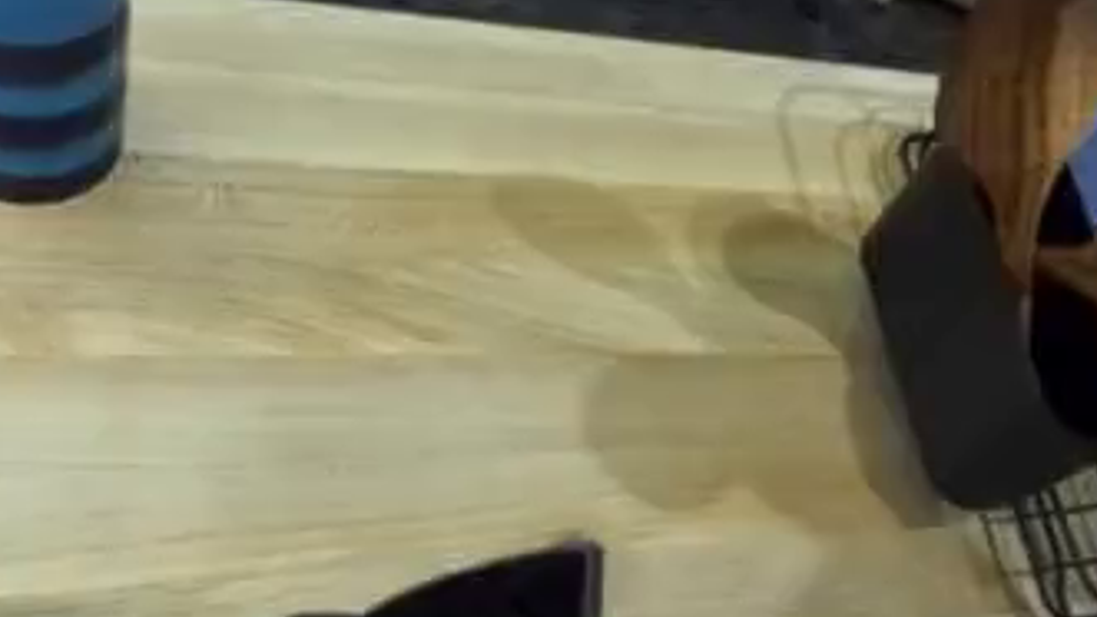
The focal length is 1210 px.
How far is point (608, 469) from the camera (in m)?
0.526
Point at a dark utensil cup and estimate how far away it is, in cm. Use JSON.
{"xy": [1025, 389], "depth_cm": 46.8}
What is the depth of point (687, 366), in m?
0.560
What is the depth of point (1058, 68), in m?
0.431
